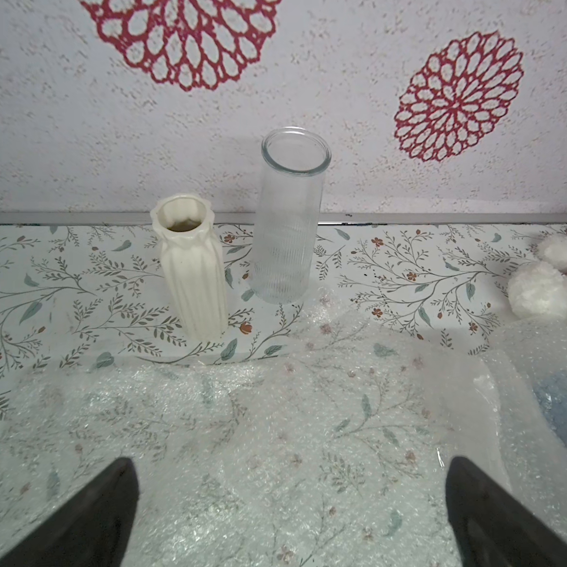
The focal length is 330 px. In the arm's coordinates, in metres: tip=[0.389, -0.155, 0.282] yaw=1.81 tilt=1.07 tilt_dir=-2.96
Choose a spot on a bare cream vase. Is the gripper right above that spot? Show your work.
Bare cream vase: at (190, 273)
Going straight down, the gripper lands at: (266, 511)
Error right in the picture ≈ -0.080 m
Error up in the picture ≈ 0.163 m
Picture right, in the arm's axes = (cos(yaw), sin(yaw)) = (cos(1.81), sin(1.81)) = (-0.237, 0.972)
Picture up, in the arm's axes = (-sin(yaw), cos(yaw)) = (-0.972, -0.237)
Move = error right · picture right + error up · picture up = -0.080 · (-0.237, 0.972) + 0.163 · (-0.972, -0.237) = (-0.139, -0.116) m
Target = tip + move = (0.389, -0.155) + (-0.139, -0.116) = (0.250, -0.271) m
Length of the move = √((-0.139)² + (-0.116)²) = 0.181 m
Lined up (within 0.02 m)? 0.181 ≥ 0.02, so no
